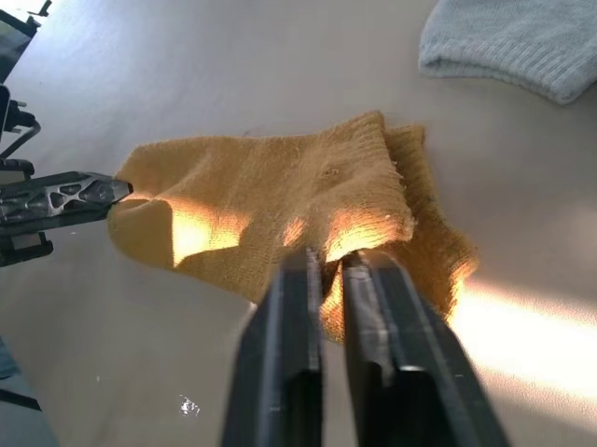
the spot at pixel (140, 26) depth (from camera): 0.388 meters
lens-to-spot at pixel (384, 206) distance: 0.094 meters
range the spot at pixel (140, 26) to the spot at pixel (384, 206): 0.405 meters
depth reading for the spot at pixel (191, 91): 0.289 meters
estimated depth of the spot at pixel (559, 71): 0.142 meters
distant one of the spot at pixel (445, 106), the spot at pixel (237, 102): the spot at pixel (237, 102)
